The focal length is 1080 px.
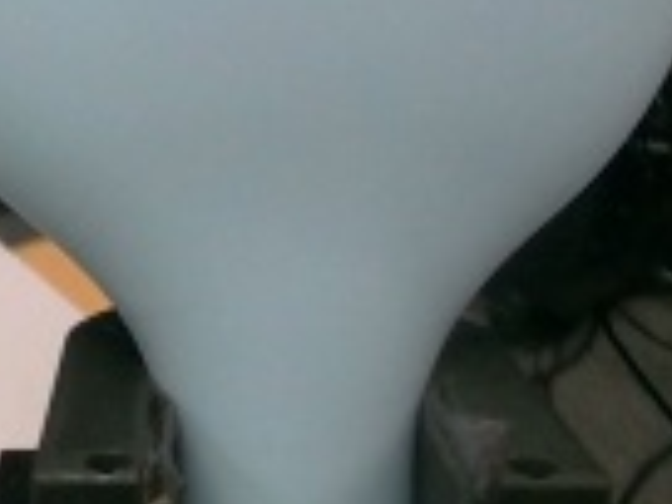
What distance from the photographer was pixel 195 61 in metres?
0.074

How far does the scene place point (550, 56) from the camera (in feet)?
0.265

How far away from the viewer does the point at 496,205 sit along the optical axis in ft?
0.272

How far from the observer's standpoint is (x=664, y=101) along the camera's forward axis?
72.09 inches

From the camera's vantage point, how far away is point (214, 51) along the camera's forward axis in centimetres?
7.4

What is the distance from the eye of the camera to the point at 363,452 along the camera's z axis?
0.082 metres

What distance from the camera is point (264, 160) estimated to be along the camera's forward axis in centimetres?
7.7

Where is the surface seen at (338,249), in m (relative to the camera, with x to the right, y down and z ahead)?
(0.000, 0.000, 0.079)

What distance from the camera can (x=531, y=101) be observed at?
0.081m

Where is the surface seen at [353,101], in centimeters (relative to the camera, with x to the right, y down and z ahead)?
(0.1, -1.0, 7.7)

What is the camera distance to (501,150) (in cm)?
8.1
